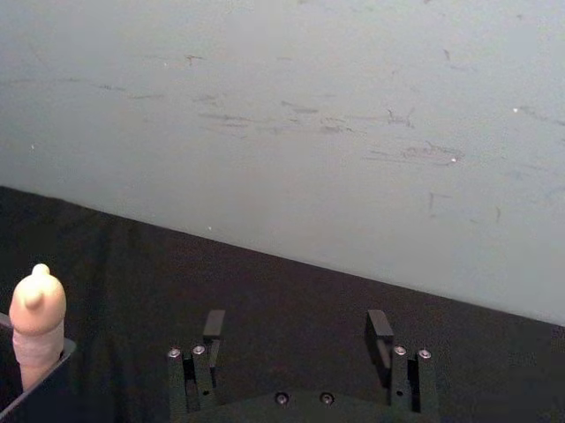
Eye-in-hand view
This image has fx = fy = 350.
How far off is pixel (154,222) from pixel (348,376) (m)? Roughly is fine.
0.33 meters.
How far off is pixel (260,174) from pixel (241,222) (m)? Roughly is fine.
0.07 meters.
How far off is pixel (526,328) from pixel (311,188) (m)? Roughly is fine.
0.26 meters.
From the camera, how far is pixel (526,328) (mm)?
342 millimeters.
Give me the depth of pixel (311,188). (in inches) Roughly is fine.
15 inches.
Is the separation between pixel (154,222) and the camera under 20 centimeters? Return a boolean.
False
